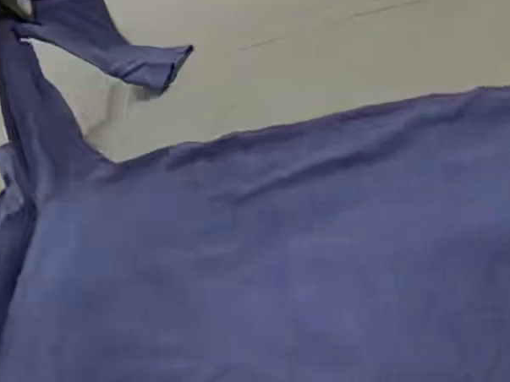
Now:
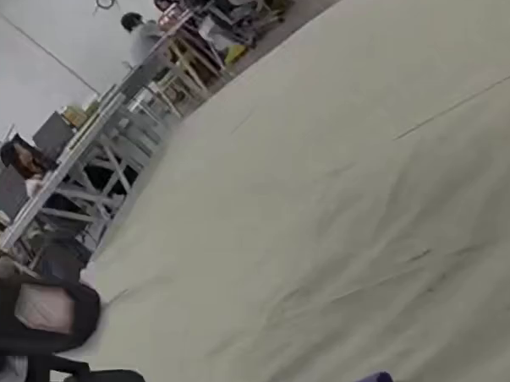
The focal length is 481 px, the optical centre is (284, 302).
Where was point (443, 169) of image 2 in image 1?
[295, 95]
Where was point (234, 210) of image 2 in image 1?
hidden
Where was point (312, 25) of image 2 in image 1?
out of view
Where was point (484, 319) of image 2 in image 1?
[311, 327]
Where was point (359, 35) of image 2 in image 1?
out of view
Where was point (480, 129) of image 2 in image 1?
[357, 55]
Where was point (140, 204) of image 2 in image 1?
out of view
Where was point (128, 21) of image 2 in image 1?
out of view
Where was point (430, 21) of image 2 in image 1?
out of view
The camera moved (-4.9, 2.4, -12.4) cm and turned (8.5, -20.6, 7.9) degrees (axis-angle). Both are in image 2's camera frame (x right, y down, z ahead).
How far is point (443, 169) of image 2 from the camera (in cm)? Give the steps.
In image 1: (295, 95)
Lens distortion: too large to triangulate
Estimated depth ≈ 44.9 cm
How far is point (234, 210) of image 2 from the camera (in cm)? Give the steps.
In image 1: hidden, so can't triangulate
Estimated depth ≈ 76.4 cm
